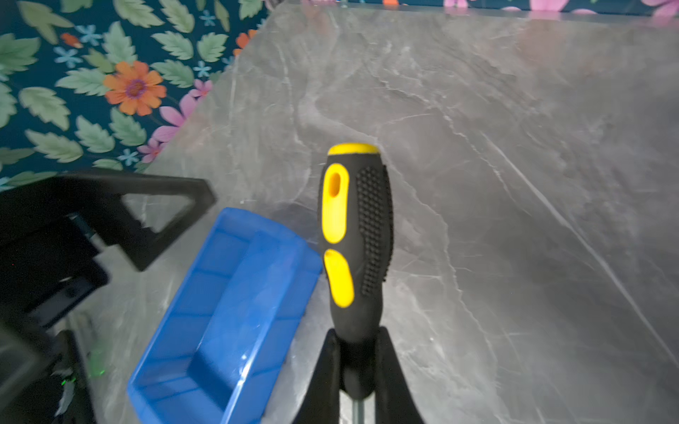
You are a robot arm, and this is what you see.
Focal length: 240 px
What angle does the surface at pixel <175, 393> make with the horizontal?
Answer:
86 degrees
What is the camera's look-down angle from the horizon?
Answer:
58 degrees
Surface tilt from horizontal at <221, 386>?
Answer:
1 degree
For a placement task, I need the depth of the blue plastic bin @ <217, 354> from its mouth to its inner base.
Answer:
5.8 cm
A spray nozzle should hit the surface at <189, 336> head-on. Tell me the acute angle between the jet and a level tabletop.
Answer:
0 degrees
